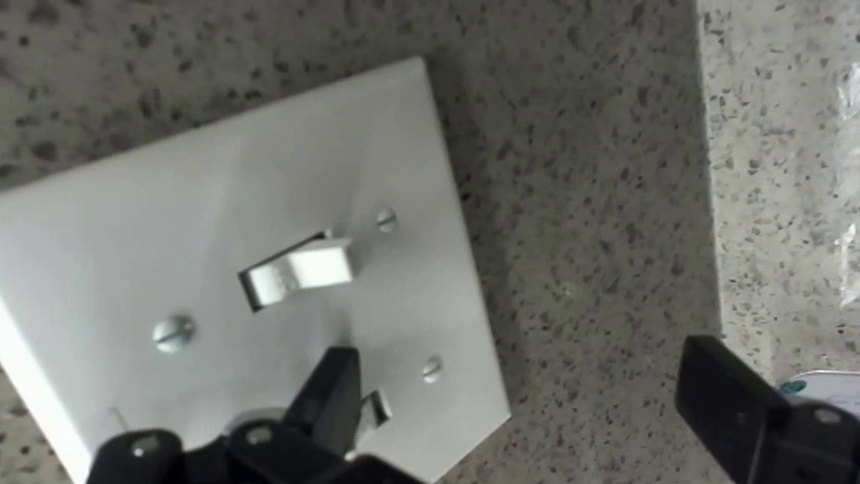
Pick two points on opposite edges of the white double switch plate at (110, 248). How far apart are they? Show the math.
Actual size ≈ 11.5 cm
Edge pixels: (23, 399), (470, 253)
Apparent size = √((470 − 23)² + (399 − 253)²) = 470 px
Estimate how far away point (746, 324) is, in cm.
29.4
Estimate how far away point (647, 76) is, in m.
0.232
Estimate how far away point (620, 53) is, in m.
0.219
